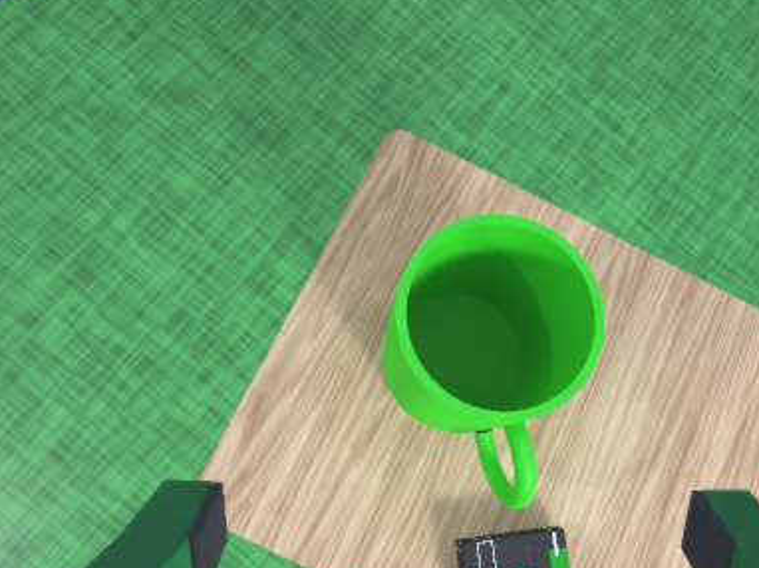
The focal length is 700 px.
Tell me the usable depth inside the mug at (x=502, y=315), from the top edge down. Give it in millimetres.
118 mm
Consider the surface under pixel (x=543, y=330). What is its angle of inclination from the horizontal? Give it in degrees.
89°
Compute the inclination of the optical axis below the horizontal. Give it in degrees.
75°
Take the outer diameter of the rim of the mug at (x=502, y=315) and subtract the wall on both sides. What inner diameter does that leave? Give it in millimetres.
82 mm
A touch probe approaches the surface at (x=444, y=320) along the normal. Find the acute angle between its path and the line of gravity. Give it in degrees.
0°
